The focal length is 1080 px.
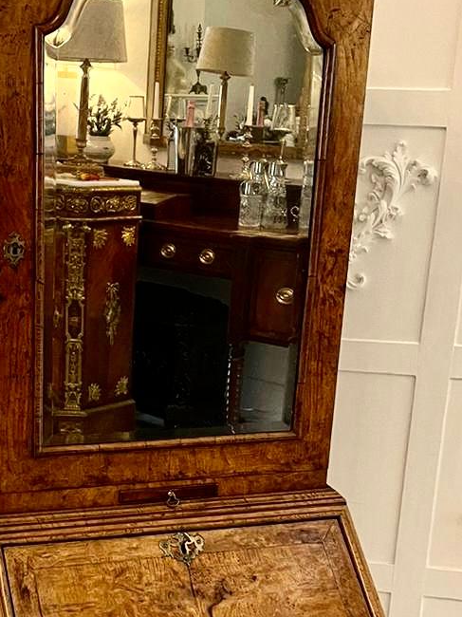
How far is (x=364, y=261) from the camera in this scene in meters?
2.21

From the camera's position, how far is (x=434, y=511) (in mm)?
2280

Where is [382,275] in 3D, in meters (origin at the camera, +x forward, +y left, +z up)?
(2.22, -0.30, 0.06)

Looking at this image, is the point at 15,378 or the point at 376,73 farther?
the point at 376,73

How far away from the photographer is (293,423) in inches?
67.8

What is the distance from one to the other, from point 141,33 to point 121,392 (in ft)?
1.65

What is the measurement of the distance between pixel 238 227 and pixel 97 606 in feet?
1.98

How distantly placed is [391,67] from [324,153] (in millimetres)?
565

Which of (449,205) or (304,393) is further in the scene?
(449,205)

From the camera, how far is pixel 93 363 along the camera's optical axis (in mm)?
1583

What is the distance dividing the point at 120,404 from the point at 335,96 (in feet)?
1.80

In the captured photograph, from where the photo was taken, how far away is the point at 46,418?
1552 mm

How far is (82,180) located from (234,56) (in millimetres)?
295

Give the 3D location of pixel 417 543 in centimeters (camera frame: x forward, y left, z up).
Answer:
(228, -39, -49)

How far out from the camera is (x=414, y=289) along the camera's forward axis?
2.22m

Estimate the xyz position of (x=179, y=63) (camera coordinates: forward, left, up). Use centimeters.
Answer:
(160, 8, 34)

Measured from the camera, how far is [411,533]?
228 cm

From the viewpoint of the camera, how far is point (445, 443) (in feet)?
7.40

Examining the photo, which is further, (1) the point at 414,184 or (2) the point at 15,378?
(1) the point at 414,184

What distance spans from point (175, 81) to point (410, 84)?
2.33ft

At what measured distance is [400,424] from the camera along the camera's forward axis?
226 centimetres
